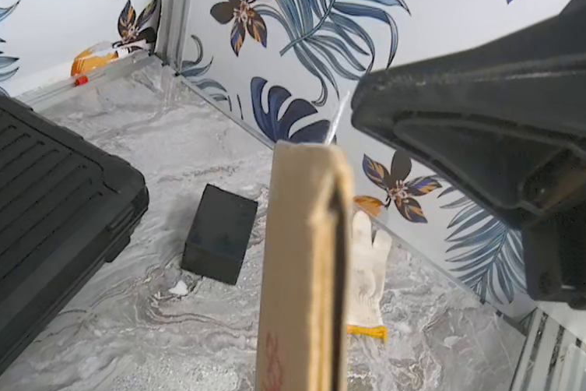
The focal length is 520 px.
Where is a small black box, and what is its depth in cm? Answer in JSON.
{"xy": [218, 241], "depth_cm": 62.3}
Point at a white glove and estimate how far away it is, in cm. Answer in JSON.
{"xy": [373, 250], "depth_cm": 75.3}
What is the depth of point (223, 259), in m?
0.61
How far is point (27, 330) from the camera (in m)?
0.47
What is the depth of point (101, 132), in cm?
71.3
